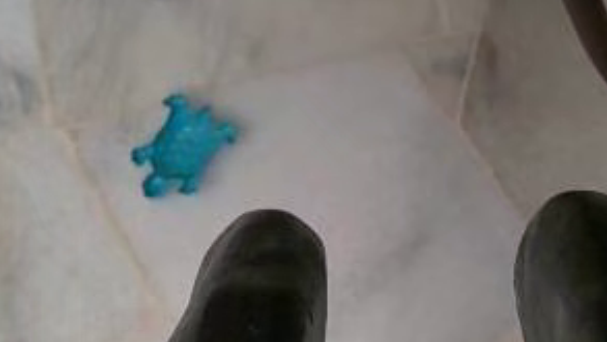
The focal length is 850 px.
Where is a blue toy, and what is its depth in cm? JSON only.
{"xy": [181, 144], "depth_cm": 72.0}
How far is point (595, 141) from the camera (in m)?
0.713
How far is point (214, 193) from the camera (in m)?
0.721
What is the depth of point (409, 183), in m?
0.715
